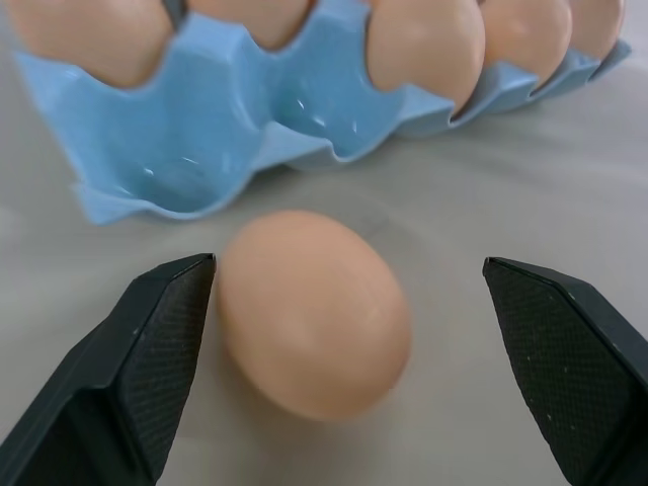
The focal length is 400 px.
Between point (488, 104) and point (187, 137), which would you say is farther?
point (488, 104)

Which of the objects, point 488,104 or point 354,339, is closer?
point 354,339

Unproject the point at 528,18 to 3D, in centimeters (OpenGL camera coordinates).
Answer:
(7.7, 8.6, -14.8)

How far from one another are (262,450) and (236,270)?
0.040 meters

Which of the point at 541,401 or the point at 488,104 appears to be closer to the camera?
the point at 541,401

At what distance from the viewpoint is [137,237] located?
113 millimetres

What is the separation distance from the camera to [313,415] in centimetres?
8.0

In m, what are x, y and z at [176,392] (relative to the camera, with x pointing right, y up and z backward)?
(-0.028, -0.028, -0.075)

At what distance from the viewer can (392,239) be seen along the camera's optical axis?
0.423ft

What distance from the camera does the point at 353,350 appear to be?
0.076 m

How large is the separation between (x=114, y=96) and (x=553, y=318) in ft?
0.405

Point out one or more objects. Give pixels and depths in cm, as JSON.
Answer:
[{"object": "blue egg carton", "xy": [193, 152], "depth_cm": 12.7}]

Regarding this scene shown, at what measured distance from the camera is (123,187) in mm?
117

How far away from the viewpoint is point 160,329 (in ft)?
0.222

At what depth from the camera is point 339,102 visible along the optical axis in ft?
0.477

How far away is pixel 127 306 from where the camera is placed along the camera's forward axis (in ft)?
0.220

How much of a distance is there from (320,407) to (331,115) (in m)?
0.105

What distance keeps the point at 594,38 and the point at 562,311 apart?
0.159 meters
